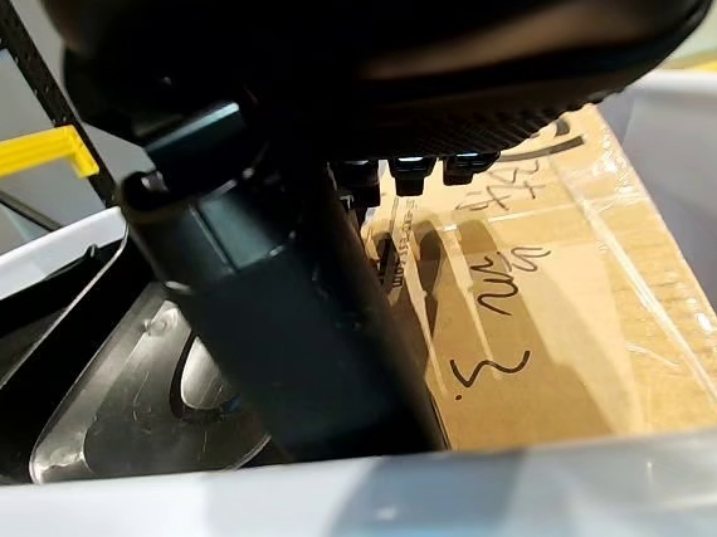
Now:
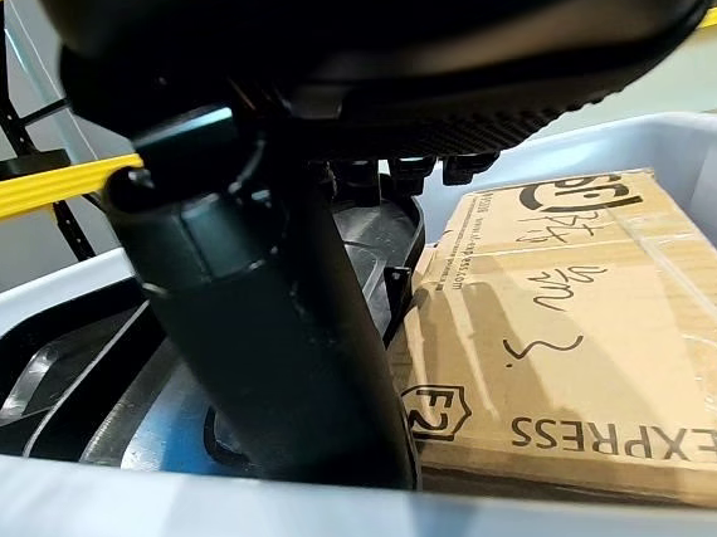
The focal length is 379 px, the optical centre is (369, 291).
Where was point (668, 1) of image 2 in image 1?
on the gripper
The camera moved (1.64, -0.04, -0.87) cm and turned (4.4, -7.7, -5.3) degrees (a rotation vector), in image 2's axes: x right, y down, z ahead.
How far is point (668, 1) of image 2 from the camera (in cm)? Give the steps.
Same point in image 1: it moves with the camera, so can't triangulate
Depth by eye ≈ 4.1 cm
